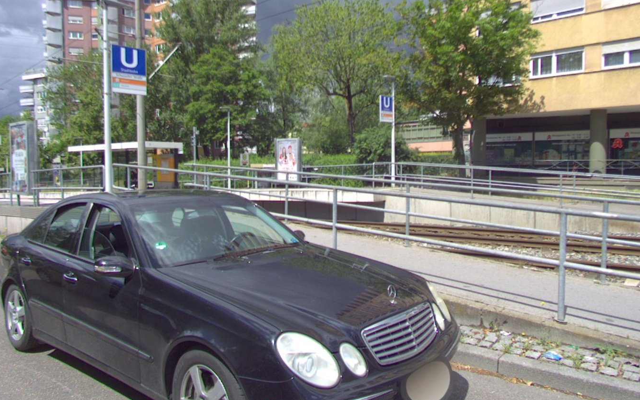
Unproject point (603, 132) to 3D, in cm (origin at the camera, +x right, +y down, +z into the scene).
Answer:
(1388, -323, 2382)

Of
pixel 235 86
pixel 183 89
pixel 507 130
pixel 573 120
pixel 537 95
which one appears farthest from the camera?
pixel 183 89

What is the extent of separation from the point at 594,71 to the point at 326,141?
31.3 meters

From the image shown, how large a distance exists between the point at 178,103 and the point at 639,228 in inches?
2003

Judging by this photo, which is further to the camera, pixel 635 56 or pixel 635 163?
pixel 635 163

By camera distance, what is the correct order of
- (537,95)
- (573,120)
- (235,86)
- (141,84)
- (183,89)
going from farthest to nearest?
(183,89)
(235,86)
(573,120)
(537,95)
(141,84)

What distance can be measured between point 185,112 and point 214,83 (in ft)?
35.1

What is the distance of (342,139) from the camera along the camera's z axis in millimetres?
45428

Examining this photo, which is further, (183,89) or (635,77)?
(183,89)

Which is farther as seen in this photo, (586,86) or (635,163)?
(635,163)

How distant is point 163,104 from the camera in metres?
50.6

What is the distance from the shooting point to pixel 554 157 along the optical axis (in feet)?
91.6

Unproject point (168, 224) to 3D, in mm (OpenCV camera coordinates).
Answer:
(-1496, 235, 4636)

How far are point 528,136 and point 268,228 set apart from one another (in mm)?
27550

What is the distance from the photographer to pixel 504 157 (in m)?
29.5

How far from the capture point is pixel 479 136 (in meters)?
27.4

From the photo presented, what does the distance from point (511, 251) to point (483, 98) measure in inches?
628

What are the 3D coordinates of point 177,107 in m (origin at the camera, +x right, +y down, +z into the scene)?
(-17.19, -10.74, 55.81)

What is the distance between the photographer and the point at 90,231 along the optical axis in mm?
4042

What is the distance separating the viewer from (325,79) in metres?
35.5

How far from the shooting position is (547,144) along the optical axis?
92.9 ft

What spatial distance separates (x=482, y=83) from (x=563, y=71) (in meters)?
4.33

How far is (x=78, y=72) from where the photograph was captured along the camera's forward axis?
200ft
